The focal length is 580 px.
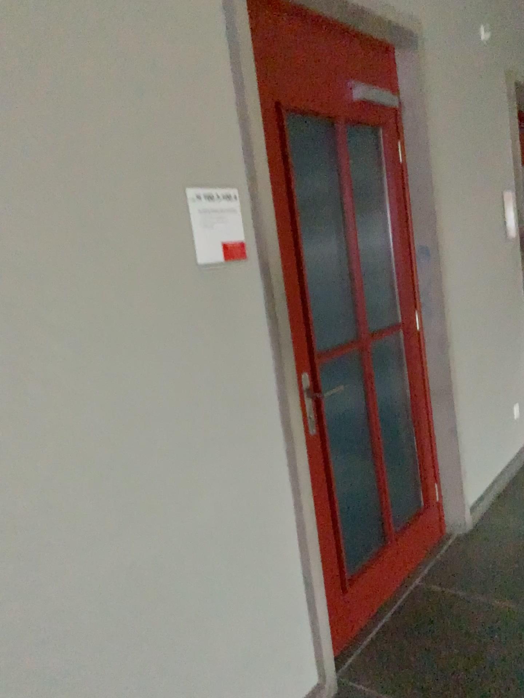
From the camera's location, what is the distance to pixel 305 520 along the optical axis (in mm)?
1896

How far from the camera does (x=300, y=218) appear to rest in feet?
6.68

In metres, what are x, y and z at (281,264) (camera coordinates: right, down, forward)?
(0.07, -0.25, 1.89)

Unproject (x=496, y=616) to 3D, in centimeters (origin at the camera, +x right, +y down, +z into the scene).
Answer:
(91, 106, 225)

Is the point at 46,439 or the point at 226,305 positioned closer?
the point at 46,439

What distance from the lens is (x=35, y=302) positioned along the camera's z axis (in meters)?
1.22

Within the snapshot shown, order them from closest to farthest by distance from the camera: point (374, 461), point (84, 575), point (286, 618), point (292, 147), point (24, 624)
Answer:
point (24, 624), point (84, 575), point (286, 618), point (292, 147), point (374, 461)

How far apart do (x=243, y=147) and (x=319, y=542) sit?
131cm

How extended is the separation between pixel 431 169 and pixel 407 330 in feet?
2.55

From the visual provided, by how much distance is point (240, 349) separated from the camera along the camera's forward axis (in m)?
1.72

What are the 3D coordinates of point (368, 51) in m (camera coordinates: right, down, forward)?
(0.46, -1.25, 2.52)

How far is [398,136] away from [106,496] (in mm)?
2114

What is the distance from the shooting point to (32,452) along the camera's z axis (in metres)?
1.21

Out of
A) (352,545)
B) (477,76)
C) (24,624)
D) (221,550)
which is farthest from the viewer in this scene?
(477,76)

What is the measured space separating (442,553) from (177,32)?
2454 millimetres

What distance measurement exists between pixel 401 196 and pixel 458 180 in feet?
2.21

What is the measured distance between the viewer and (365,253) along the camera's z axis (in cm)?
246

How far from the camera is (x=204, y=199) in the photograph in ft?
5.30

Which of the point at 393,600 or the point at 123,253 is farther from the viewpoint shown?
the point at 393,600

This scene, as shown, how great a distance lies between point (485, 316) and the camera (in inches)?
131

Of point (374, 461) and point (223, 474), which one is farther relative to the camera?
point (374, 461)

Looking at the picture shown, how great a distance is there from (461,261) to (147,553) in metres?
2.45

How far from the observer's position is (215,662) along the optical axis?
63.2 inches
